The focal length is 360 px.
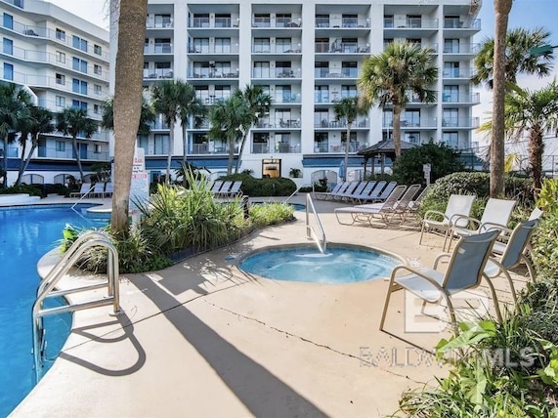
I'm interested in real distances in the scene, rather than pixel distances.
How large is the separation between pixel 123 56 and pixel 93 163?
3493 centimetres

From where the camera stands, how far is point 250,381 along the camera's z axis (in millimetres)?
2284

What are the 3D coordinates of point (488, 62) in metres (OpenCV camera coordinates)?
(9.56, -6.72, 16.12)

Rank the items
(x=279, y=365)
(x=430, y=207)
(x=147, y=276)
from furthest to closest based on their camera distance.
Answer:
(x=430, y=207)
(x=147, y=276)
(x=279, y=365)

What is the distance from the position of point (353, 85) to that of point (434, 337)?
104ft

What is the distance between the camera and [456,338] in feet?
6.70

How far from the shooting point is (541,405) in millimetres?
1710

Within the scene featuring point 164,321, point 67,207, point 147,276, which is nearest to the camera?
point 164,321

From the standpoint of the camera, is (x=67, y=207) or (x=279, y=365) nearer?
(x=279, y=365)

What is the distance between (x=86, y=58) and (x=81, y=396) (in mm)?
44163

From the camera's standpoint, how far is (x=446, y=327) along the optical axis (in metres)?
3.01

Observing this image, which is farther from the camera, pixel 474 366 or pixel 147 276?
pixel 147 276

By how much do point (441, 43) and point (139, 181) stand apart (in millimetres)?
32867

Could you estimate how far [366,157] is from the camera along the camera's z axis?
2133cm

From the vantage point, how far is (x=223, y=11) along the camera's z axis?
1259 inches

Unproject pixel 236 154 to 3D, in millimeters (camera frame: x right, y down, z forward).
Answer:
(-3717, -4707, 31128)

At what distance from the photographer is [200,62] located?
32.6 metres

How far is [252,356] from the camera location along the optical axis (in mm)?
2583

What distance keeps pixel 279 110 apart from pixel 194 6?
38.3 feet

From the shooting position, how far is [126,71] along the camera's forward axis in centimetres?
496

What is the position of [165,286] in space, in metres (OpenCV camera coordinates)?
(-1.34, 0.92, 4.26)

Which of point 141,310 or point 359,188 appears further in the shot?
point 359,188

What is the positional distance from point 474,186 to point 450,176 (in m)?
0.62
